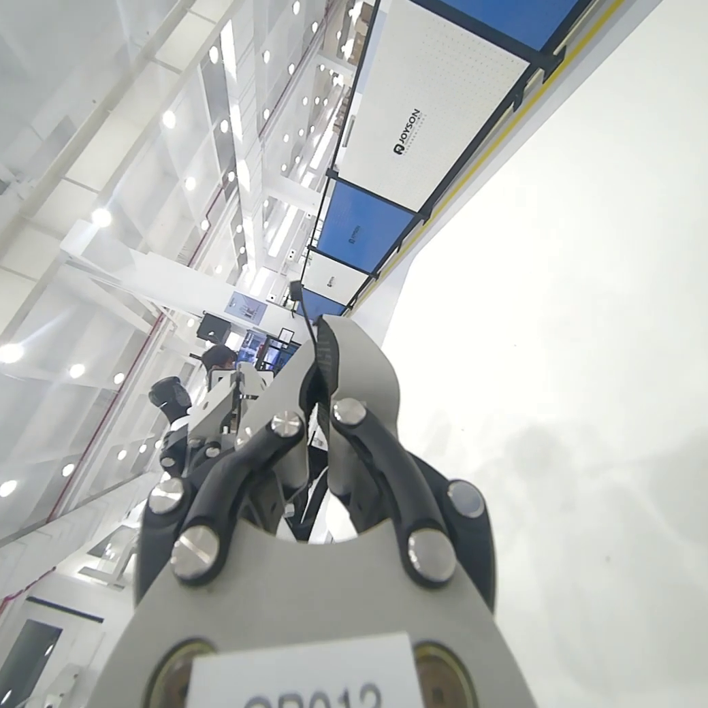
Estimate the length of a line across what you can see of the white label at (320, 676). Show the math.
True span ~ 3.5 cm
Endpoints: (191, 676), (416, 676)
Apparent span = 416 - 191 = 225 px
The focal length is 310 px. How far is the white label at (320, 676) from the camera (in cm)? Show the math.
Distance from the camera = focal length * true span / apparent span = 310 * 3.5 / 225 = 4.8 cm
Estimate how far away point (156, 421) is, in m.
6.520
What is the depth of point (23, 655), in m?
4.391
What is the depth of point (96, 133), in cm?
385.0
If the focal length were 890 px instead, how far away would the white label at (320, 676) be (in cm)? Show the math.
Distance from the camera = focal length * true span / apparent span = 890 * 3.5 / 225 = 13.8 cm
